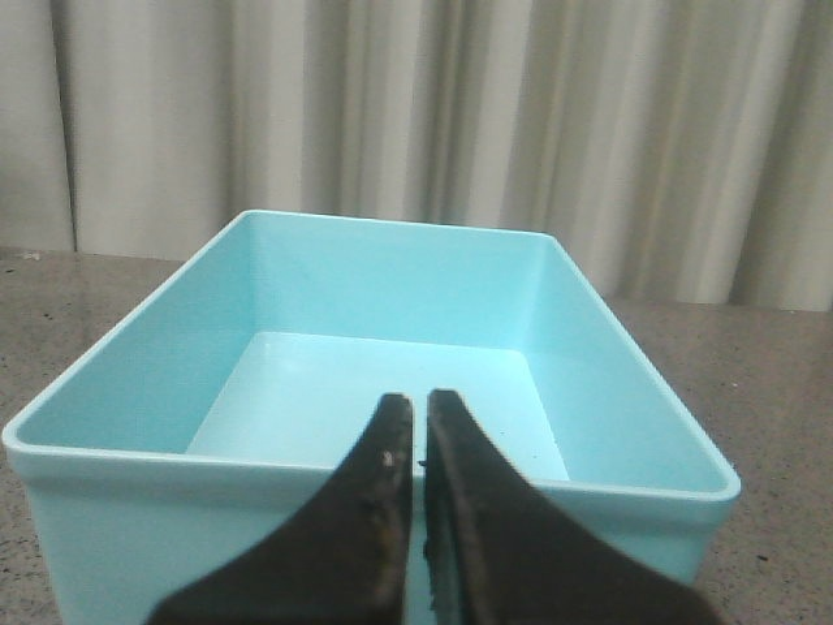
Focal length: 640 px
(1) How far would my fingertips travel in a straight line to get to the box @ (253, 367), in inches? No need to be exact.
Solution: Roughly 14 inches
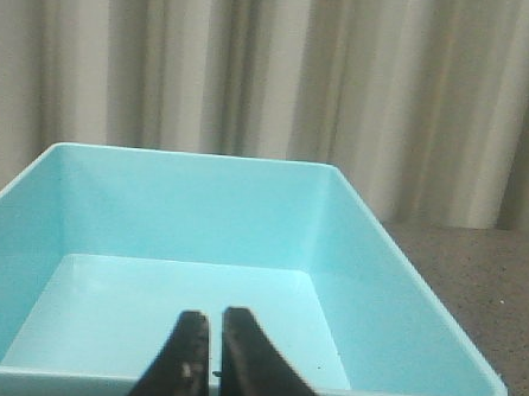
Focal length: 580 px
(2) How far would my fingertips travel in a straight line to get to the box @ (29, 323), in inches? No need to be exact.
Solution: Roughly 13 inches
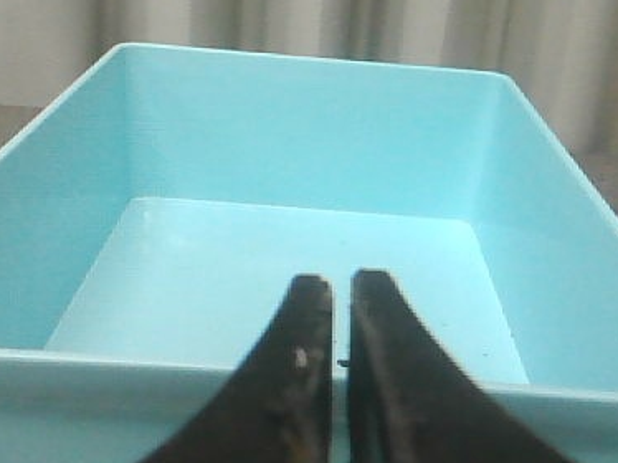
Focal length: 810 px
(3) How far would my fingertips travel in a straight line to get to the blue box @ (52, 321), in inches? No need to be exact.
Solution: Roughly 12 inches
